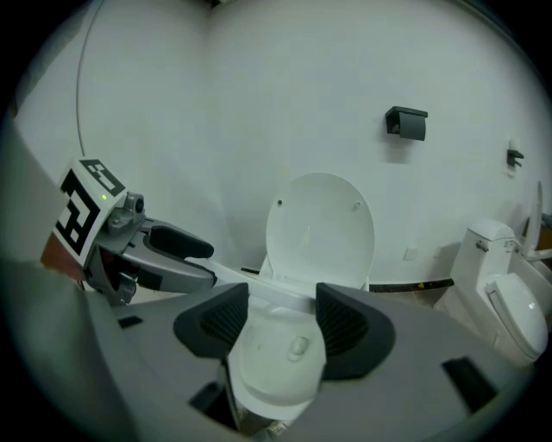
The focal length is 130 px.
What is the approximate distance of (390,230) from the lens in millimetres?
585

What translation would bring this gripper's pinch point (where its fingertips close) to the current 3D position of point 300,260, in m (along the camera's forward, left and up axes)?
(0.342, -0.079, -0.092)

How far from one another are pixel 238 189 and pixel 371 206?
781mm

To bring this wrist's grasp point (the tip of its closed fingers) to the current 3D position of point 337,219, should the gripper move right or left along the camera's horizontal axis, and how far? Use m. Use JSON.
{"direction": "right", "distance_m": 0.179}

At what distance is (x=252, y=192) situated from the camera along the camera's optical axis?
30.95 inches

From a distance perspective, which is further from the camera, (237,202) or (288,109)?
(237,202)

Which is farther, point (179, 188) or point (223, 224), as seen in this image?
point (223, 224)

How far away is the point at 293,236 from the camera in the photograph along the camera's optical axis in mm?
447

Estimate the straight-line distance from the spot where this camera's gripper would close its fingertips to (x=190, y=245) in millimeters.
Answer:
137

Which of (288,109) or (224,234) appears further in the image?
(224,234)

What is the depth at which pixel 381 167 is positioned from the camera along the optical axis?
0.504 metres

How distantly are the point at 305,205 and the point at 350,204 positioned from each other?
136 mm

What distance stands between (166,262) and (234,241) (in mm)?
953

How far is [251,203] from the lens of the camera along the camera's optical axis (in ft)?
2.681

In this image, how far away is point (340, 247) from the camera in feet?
1.237

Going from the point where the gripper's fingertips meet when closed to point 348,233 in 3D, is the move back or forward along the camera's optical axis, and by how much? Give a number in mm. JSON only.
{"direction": "forward", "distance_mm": 253}

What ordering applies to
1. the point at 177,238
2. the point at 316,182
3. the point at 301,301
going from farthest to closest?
the point at 316,182 → the point at 177,238 → the point at 301,301

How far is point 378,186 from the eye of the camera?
0.539m

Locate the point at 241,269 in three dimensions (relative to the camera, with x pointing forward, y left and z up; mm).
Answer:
(1094, 343, -449)

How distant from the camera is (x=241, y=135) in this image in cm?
67.0

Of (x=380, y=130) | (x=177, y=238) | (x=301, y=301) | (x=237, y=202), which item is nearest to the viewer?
(x=301, y=301)

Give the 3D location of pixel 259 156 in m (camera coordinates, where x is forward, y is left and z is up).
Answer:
(0.687, 0.119, 0.355)

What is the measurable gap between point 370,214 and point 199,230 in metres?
0.843

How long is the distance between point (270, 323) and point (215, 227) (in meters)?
0.671

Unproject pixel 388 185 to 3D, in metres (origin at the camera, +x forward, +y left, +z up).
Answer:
(0.519, -0.530, 0.169)

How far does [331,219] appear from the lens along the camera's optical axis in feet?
1.248

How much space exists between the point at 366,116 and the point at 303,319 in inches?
36.29
